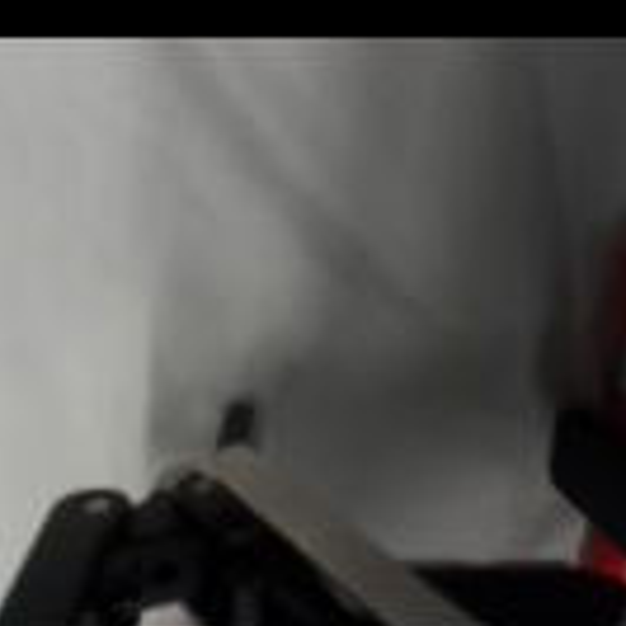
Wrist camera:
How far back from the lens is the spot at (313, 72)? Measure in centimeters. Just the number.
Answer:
13.5
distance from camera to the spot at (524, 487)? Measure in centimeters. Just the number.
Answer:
15.3
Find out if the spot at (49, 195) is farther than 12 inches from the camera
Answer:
no
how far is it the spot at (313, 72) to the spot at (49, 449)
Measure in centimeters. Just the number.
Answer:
12.4
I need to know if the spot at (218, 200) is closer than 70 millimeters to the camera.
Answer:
no
